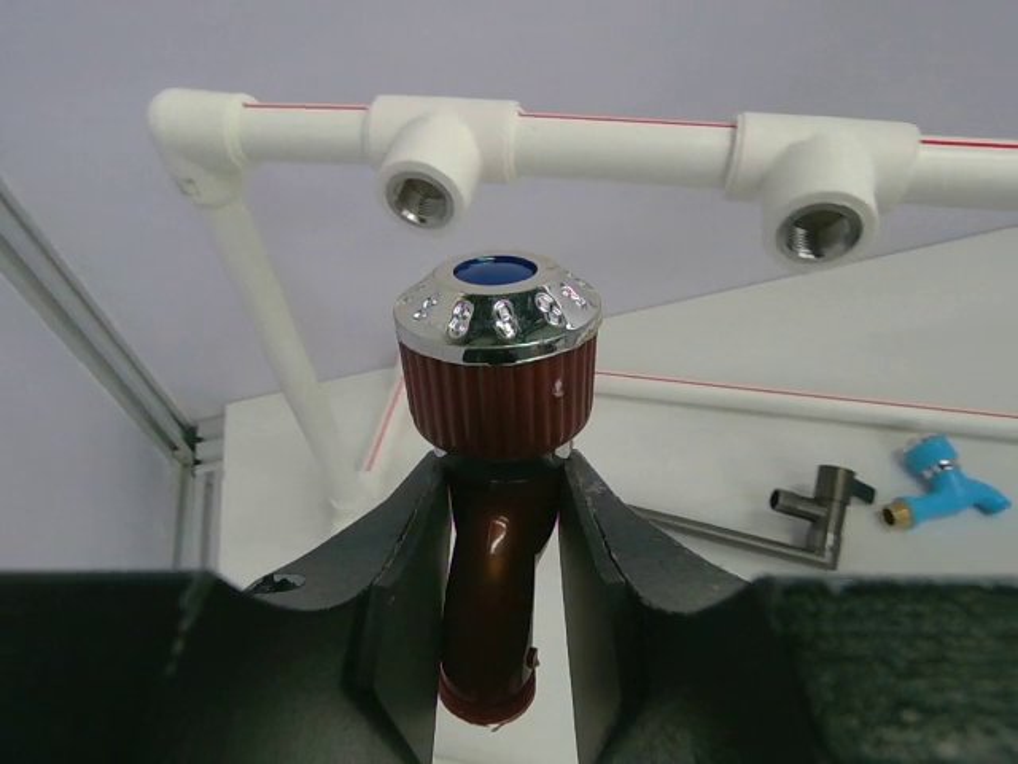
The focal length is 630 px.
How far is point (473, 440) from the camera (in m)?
0.117
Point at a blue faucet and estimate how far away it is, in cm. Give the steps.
Position in the image: (931, 460)
Endpoints: (935, 437), (947, 514)
Size in the image = sqrt((947 - 935)^2 + (514 - 437)^2) = 78 px
Real size ≈ 7.0 cm
Distance = focal length * real size / size in the image = 630 * 7.0 / 78 = 56.5 cm
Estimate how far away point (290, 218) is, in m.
0.536
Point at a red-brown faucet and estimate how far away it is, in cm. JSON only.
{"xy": [497, 330], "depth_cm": 10.9}
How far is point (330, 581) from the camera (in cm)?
7.4
